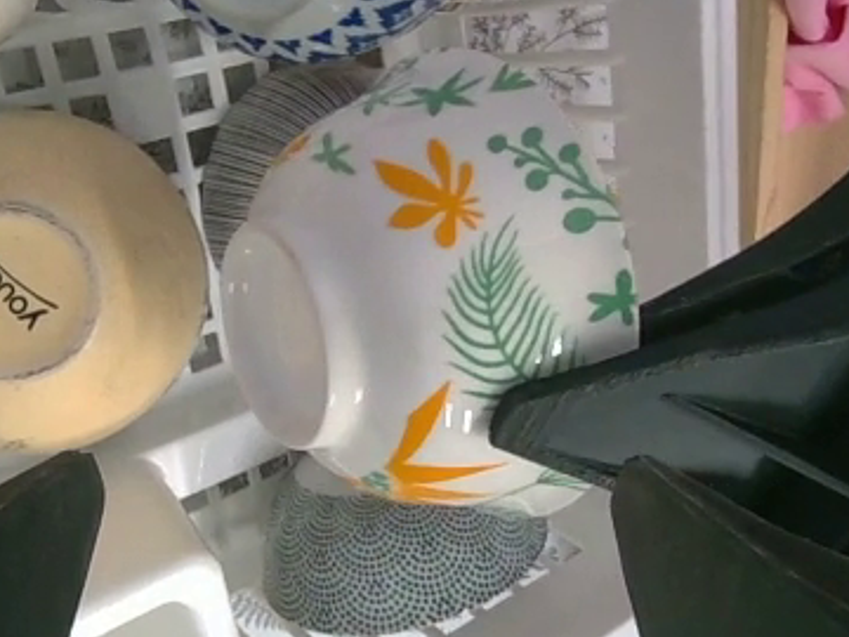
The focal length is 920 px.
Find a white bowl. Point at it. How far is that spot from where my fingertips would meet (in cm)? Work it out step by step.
Where the fingertips would meet: pixel (353, 463), depth ≈ 14.9 cm
White bowl: pixel (425, 263), depth ≈ 18.6 cm
Ahead = object depth − fingertip depth = 18.6 − 14.9 = 3.7 cm
Right of the fingertips ≈ 1.4 cm
Down from the fingertips ≈ -3.6 cm
Distance = √(ahead² + right² + down²) = √(3.7² + 1.4² + (-3.6)²) = 5.3 cm
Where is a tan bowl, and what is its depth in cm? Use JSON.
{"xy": [27, 265], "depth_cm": 24.6}
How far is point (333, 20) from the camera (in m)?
0.272
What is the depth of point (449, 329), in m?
0.186
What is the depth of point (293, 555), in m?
0.338
